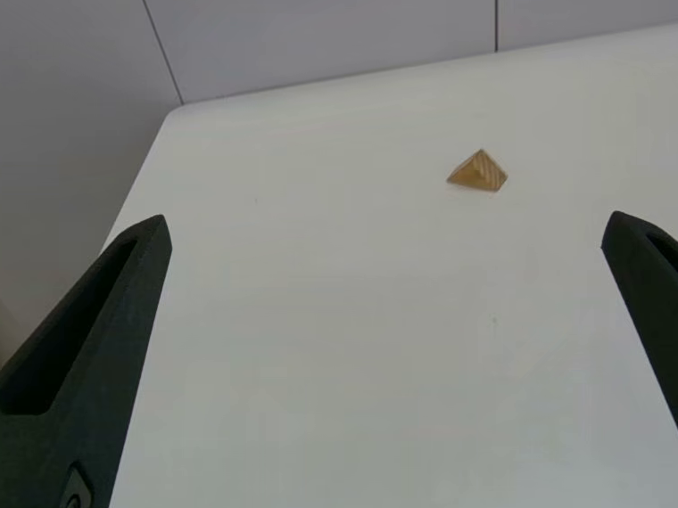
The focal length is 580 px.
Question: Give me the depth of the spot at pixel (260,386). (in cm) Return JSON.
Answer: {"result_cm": 37.3}

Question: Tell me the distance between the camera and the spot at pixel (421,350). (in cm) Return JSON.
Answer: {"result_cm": 37.2}

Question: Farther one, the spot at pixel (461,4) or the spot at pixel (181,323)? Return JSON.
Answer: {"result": "spot at pixel (461,4)"}

